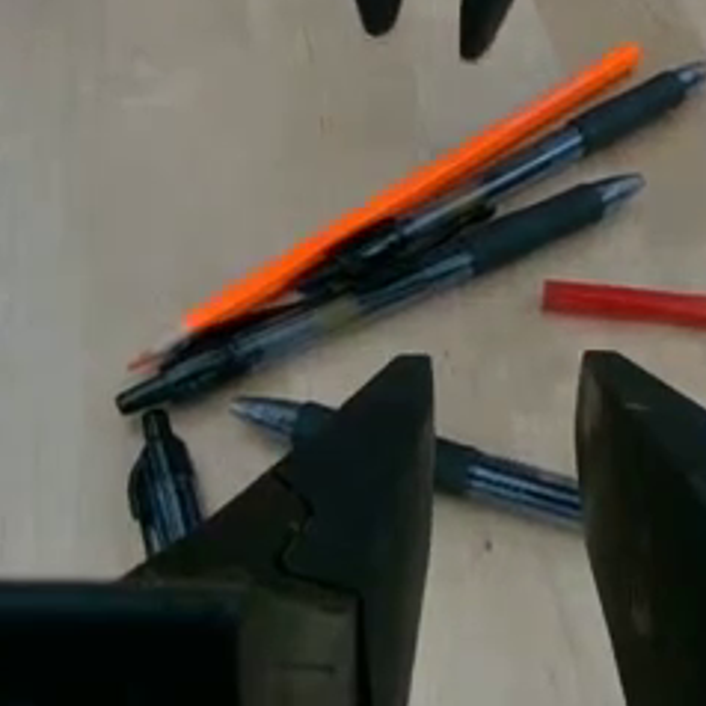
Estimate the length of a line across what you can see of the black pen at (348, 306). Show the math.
Real size ≈ 14.2 cm
Opposite edges: (117, 405), (641, 181)
Apparent size = √((641 - 117)² + (405 - 181)²) = 570 px
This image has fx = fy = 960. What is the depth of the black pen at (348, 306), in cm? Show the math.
Distance = focal length · real size / apparent size = 960 · 14.2 / 570 = 23.9 cm
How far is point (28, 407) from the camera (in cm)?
21.5
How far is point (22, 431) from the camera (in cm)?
21.1
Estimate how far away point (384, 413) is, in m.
0.086
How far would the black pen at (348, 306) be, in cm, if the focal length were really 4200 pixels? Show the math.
Distance = focal length · real size / apparent size = 4200 · 14.2 / 570 = 104.6 cm
